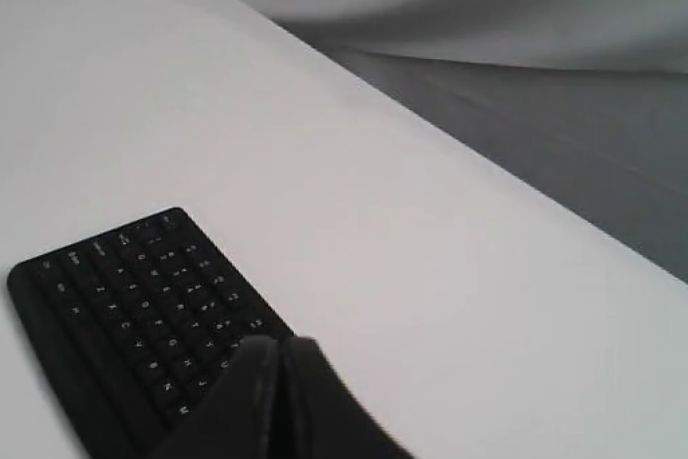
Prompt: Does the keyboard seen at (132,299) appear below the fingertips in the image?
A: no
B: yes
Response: A: no

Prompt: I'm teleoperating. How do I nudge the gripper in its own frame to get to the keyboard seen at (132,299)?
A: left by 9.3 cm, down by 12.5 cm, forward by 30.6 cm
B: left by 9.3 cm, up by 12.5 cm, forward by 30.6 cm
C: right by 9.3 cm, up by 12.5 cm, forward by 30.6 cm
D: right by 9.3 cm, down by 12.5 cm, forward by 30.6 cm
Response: A: left by 9.3 cm, down by 12.5 cm, forward by 30.6 cm

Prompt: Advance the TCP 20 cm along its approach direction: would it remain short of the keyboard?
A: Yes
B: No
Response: A: Yes

